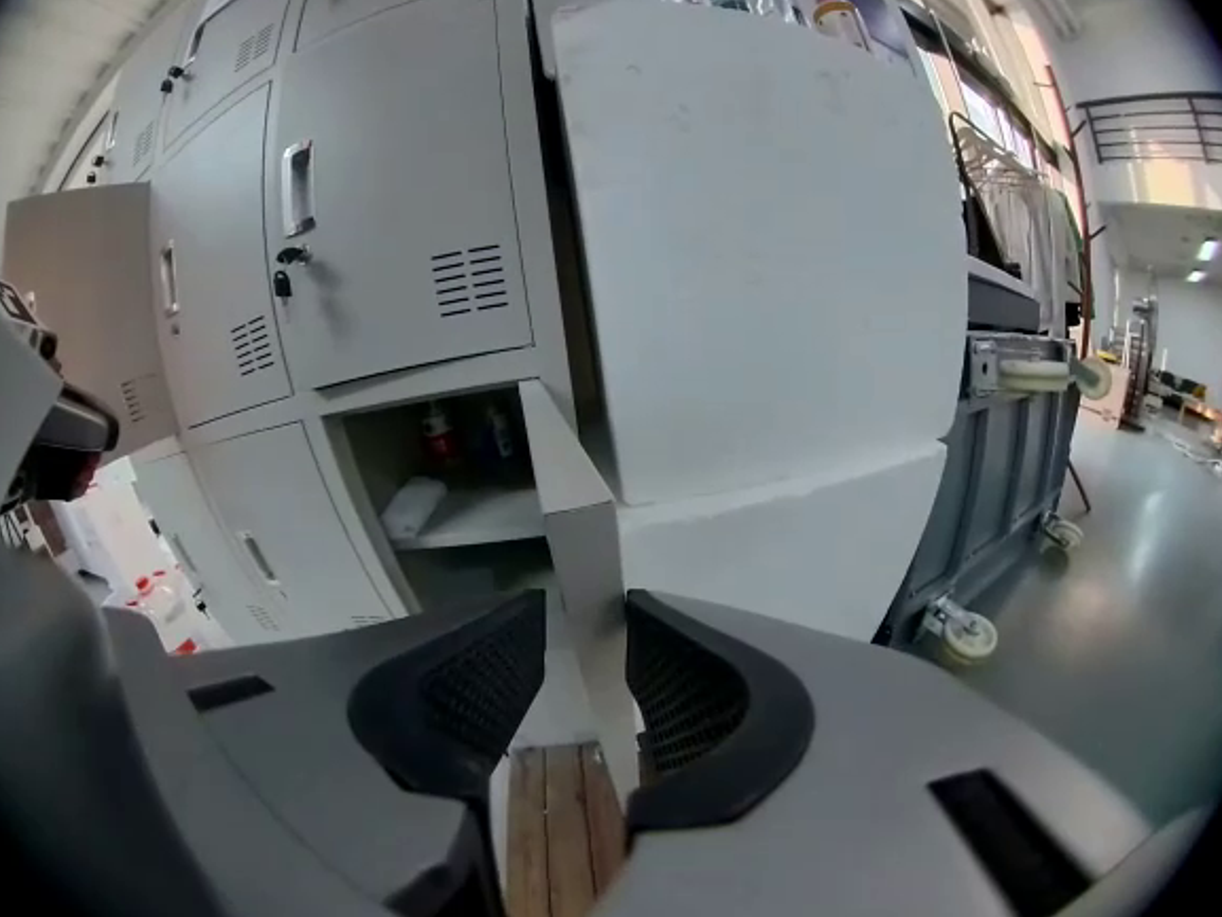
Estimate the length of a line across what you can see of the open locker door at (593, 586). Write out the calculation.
True span ≈ 2.1 cm
Opposite edges: (560, 593), (623, 581)
Span in pixels = √((623 − 560)² + (593 − 581)²) = 64 px
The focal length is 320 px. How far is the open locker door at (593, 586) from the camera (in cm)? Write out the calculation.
Depth = focal length × true span / span in pixels = 320 × 2.1 / 64 = 10.5 cm
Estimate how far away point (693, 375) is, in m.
0.28
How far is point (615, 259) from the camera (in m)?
0.25
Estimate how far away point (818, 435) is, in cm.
30.5
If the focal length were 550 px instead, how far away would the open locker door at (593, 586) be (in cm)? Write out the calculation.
Depth = focal length × true span / span in pixels = 550 × 2.1 / 64 = 18.0 cm
